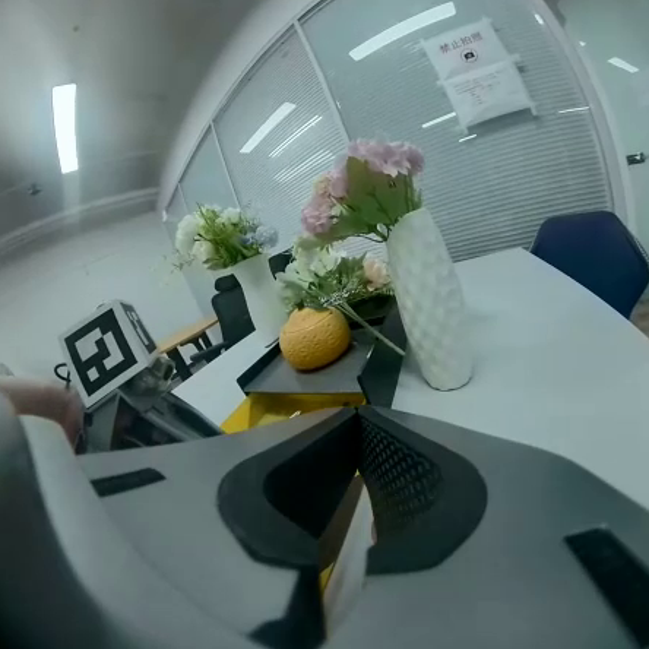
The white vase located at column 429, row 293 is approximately 68 mm in width.
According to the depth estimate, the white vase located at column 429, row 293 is 206 mm from the camera.
